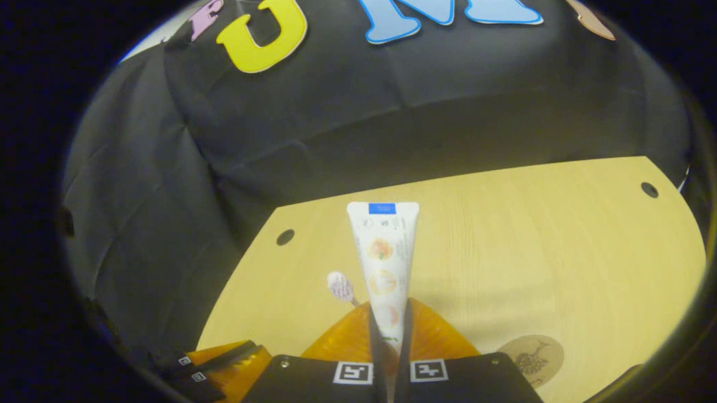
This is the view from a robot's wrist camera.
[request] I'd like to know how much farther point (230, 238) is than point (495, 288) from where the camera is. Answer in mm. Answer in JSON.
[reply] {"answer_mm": 563}
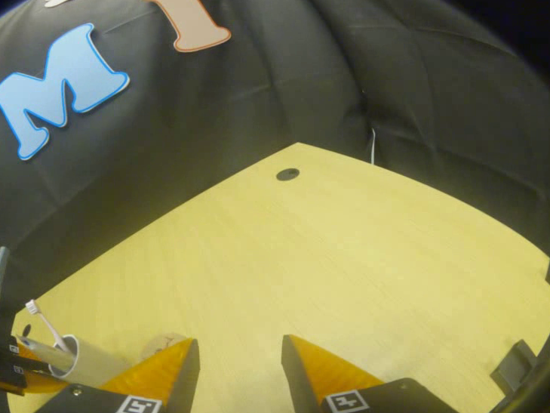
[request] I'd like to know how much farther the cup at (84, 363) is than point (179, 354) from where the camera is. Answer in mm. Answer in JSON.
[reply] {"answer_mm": 50}
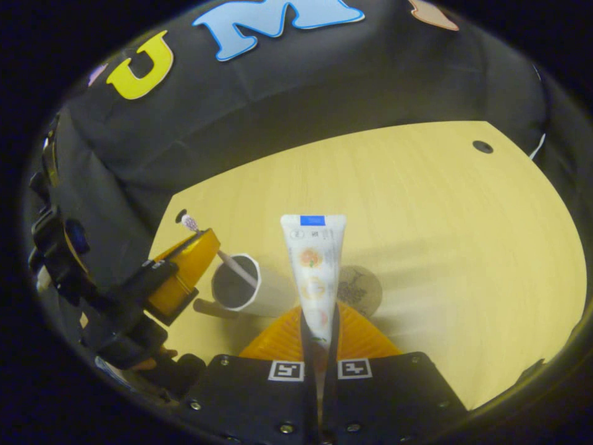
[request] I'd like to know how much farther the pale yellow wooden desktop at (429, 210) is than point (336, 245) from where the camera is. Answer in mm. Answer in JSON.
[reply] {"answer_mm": 159}
